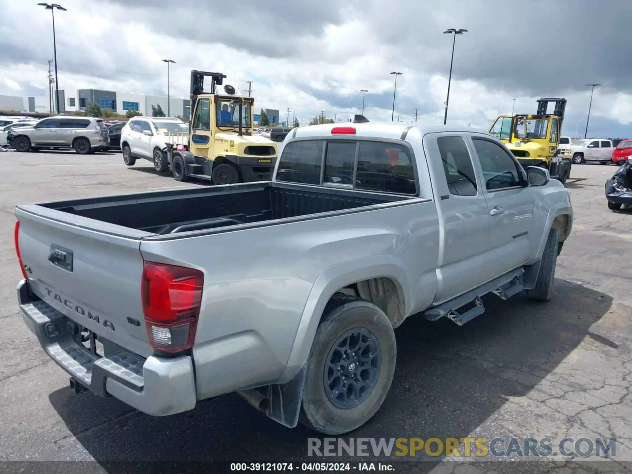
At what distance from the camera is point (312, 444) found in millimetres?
3031

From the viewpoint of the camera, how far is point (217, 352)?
2.34 m

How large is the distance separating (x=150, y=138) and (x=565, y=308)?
16.1 metres

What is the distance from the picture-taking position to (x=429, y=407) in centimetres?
342

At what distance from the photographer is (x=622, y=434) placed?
10.4 feet

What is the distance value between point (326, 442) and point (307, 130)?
2765mm

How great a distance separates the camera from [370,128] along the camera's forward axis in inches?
163

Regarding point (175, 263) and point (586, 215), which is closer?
point (175, 263)

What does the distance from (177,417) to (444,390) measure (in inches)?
75.0

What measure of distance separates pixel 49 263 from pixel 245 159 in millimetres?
11308

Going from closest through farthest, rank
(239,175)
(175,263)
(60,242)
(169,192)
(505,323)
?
(175,263) → (60,242) → (169,192) → (505,323) → (239,175)

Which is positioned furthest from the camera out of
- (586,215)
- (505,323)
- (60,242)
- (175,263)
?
(586,215)

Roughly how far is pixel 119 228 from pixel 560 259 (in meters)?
7.04

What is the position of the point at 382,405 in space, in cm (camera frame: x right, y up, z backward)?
(47, -118, -345)

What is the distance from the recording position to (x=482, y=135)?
15.1 feet

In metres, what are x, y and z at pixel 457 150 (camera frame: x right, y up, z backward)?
(1.19, 0.73, -4.17)

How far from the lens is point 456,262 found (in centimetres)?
389

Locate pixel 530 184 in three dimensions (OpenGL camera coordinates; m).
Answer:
(2.17, 0.53, -5.00)

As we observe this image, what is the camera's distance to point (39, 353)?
13.5 feet

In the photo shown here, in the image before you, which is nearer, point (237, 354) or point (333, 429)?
point (237, 354)

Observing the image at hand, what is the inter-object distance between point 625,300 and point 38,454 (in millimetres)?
6013

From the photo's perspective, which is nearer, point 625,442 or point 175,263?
point 175,263

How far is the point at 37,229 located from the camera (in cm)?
296
